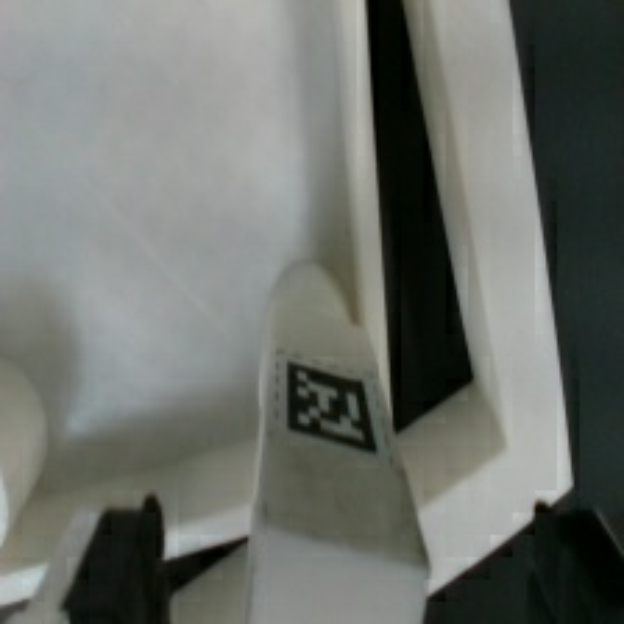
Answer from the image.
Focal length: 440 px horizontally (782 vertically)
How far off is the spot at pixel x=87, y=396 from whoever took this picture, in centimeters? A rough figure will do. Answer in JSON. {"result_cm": 16}
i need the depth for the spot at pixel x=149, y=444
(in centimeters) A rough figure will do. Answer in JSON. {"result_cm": 17}
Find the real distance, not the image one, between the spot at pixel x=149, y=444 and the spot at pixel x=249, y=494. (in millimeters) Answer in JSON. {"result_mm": 44}
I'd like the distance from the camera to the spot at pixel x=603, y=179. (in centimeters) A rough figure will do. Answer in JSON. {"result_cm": 16}
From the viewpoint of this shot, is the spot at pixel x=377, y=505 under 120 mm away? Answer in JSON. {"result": true}
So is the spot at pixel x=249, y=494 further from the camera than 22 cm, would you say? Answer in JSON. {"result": false}
